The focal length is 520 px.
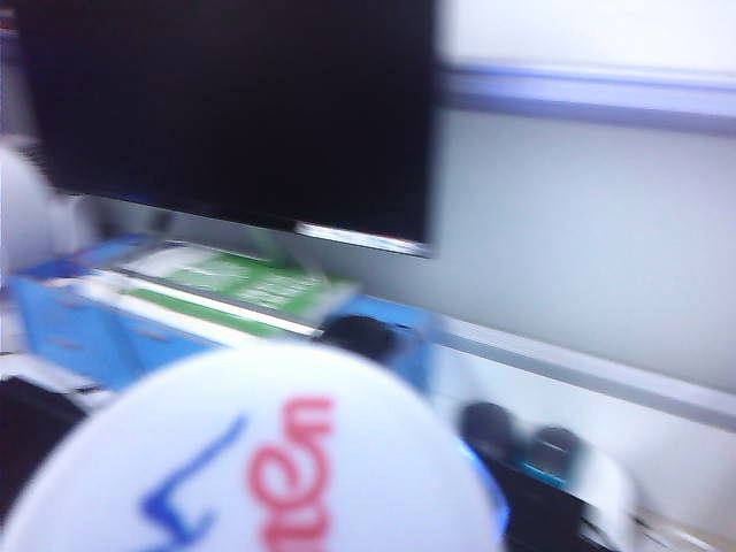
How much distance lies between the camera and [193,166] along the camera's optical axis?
58.3 cm

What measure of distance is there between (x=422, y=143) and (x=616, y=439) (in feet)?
1.226

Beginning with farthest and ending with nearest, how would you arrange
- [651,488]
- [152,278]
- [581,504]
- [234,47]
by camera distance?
1. [152,278]
2. [651,488]
3. [234,47]
4. [581,504]

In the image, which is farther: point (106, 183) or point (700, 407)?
point (106, 183)

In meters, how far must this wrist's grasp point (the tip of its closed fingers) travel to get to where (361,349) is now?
0.389

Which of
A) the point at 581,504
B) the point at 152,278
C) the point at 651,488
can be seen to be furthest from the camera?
the point at 152,278

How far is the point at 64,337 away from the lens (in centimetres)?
63.6

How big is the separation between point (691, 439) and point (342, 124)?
18.10 inches

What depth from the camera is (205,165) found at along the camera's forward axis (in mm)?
574

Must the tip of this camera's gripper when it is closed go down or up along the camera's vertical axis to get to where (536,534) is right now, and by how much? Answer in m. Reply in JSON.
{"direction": "down", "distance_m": 0.177}

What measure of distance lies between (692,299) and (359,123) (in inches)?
13.81

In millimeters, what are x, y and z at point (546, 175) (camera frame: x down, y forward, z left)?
(-97, 512, -168)

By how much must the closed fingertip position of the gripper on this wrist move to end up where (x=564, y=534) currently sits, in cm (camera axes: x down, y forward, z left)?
(17.7, 33.7, -16.5)

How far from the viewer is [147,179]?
24.53 inches

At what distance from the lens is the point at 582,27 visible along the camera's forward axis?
1.531 feet

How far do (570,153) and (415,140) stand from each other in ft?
0.503

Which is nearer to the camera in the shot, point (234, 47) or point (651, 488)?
point (234, 47)

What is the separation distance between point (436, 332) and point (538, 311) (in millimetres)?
115

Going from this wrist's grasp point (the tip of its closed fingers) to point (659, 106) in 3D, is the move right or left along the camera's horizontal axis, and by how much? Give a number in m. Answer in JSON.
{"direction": "right", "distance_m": 0.243}

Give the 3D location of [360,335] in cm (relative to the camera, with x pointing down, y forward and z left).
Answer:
(5.8, 49.7, 1.3)

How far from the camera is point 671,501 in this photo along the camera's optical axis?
542 mm

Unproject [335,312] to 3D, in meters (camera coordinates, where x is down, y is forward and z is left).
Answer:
(0.042, 0.580, 0.044)

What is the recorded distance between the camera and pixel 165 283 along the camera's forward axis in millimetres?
608

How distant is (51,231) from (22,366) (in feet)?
0.623

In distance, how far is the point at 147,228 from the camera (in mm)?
768

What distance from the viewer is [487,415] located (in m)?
0.580
